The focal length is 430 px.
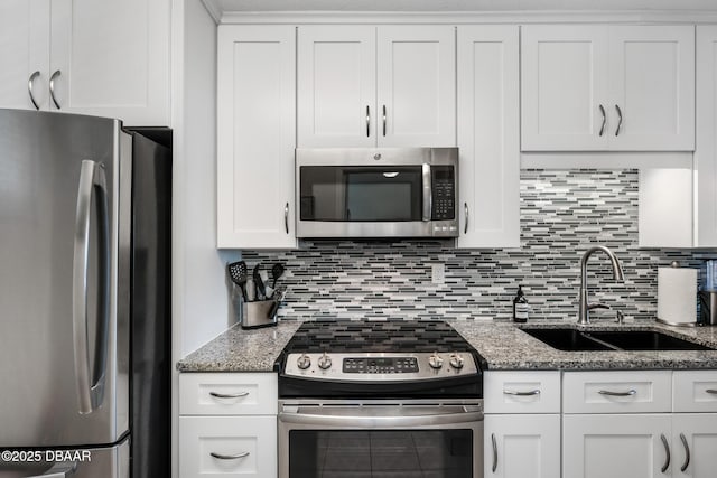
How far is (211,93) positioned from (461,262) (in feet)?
5.05

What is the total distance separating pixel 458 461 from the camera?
1633 millimetres

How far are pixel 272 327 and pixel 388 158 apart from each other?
1.05 meters

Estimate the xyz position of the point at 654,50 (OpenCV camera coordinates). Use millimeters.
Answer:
(1419, -901, 2078)

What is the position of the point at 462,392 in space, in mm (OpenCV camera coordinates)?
(395, 584, 1652)

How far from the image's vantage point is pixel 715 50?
2082 mm

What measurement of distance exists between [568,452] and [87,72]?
2.38m

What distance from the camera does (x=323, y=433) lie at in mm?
1629

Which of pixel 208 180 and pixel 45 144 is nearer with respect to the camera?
pixel 45 144

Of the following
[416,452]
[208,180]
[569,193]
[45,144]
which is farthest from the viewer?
[569,193]

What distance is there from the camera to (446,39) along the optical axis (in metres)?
2.07

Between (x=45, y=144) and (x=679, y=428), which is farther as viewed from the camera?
(x=679, y=428)

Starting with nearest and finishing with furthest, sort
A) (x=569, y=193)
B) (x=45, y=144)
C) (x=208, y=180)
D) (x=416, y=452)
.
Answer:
(x=45, y=144), (x=416, y=452), (x=208, y=180), (x=569, y=193)

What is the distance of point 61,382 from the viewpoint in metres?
1.29

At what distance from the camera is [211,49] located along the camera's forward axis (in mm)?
2000

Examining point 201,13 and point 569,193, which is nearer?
point 201,13

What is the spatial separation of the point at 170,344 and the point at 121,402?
1.08 feet

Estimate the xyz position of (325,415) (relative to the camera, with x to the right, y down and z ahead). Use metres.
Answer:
(-0.12, 0.66, 1.62)

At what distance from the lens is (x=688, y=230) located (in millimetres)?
2100

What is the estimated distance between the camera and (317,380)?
1626 mm

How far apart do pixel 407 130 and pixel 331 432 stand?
136cm

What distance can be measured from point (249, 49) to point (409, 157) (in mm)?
923

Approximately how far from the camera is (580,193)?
7.79 feet
